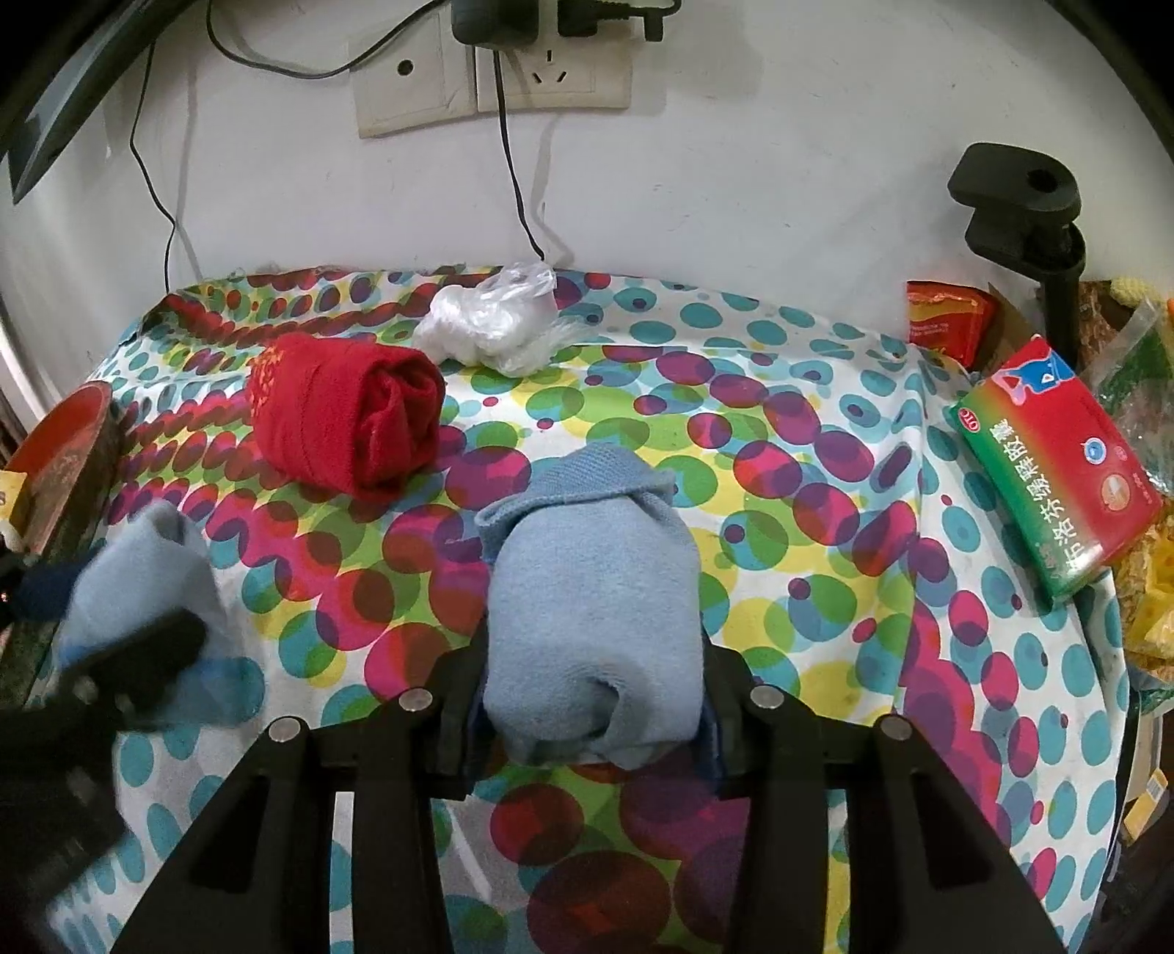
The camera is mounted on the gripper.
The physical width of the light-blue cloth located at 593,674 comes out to four centimetres.
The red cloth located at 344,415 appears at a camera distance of thirteen centimetres.
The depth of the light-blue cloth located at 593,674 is seven centimetres.
